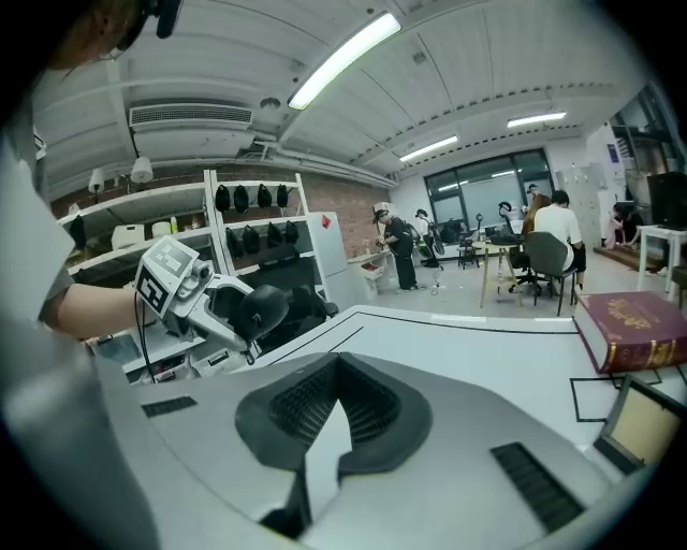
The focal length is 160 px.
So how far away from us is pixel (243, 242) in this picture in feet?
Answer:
4.5 feet
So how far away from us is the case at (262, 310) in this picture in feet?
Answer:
0.6 feet
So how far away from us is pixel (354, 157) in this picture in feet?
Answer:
10.7 feet
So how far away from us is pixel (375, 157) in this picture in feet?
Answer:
9.9 feet
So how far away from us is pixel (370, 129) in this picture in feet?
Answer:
7.7 feet
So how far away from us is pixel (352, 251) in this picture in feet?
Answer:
11.3 feet
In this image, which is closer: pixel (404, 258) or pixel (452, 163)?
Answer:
pixel (404, 258)
